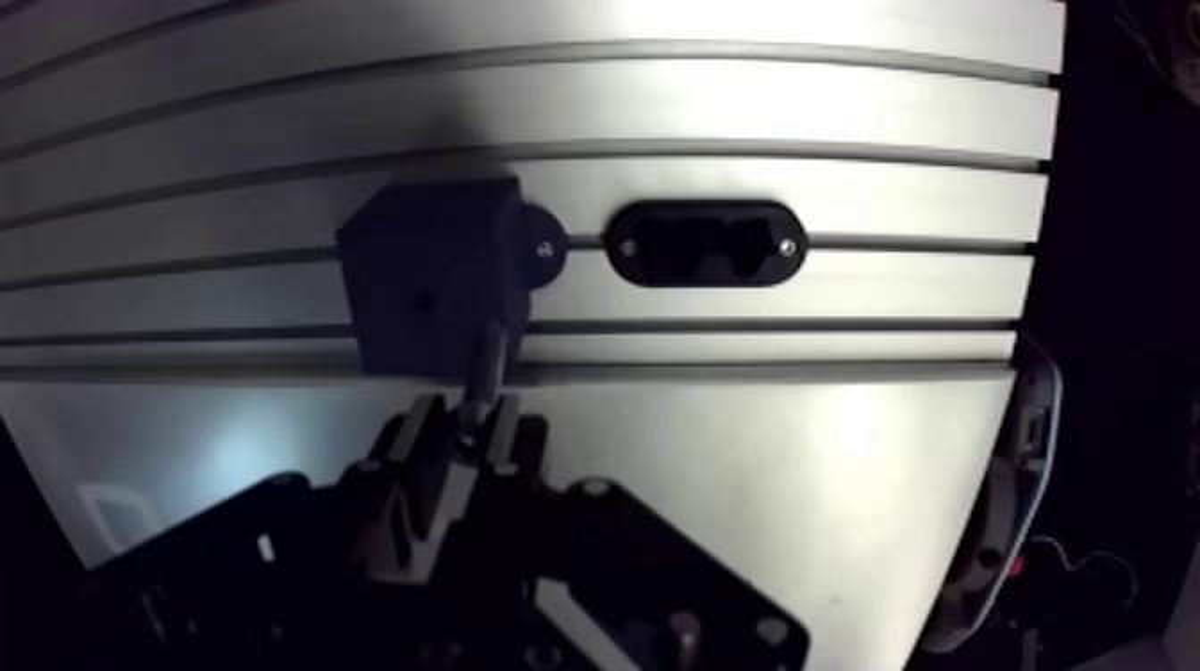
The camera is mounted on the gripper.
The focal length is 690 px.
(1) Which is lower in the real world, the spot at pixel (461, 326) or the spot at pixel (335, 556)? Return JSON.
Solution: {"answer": "spot at pixel (461, 326)"}
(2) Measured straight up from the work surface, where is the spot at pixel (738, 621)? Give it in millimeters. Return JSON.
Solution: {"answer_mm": 271}
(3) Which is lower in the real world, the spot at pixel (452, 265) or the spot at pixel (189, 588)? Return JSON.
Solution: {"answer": "spot at pixel (452, 265)"}
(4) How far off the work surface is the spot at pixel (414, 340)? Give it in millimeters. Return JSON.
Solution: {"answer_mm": 65}
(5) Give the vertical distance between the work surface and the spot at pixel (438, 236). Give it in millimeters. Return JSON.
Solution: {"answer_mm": 67}
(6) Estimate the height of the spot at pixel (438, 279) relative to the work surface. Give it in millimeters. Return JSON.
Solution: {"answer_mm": 66}
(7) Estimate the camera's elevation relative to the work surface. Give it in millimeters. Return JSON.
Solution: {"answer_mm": 338}
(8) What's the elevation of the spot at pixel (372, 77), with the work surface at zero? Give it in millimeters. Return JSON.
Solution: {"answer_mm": 0}
